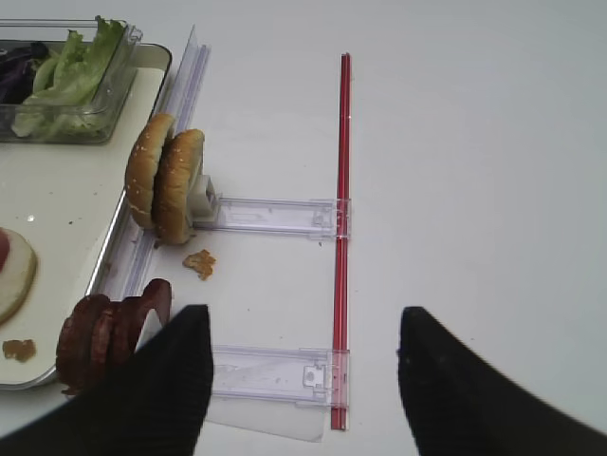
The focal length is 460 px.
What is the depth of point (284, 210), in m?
0.41
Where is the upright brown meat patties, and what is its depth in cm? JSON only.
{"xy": [107, 329], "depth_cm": 28.5}
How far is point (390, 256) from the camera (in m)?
0.38
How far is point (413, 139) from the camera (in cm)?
45.7
